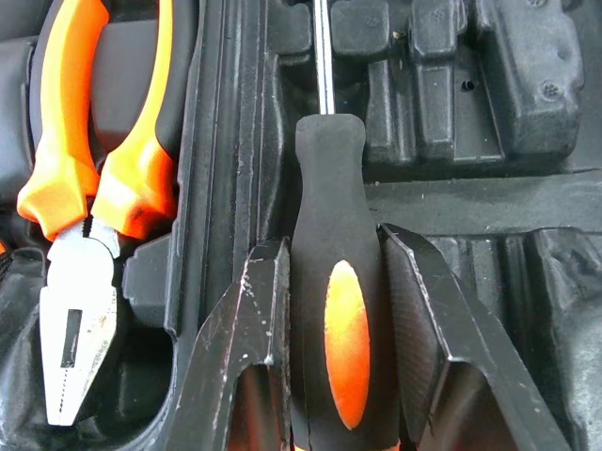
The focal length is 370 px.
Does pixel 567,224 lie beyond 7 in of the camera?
no
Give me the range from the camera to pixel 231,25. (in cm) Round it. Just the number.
11
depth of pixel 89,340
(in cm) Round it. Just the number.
9
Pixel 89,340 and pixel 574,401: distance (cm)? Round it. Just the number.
11
